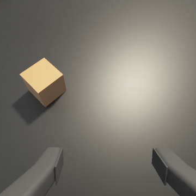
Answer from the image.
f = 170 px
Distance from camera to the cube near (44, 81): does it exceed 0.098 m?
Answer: yep
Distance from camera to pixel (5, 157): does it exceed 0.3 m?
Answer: nope
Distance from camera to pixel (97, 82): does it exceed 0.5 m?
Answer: nope
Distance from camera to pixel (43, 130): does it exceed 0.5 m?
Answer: nope
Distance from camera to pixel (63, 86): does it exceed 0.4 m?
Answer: nope
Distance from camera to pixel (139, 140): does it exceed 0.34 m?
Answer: nope
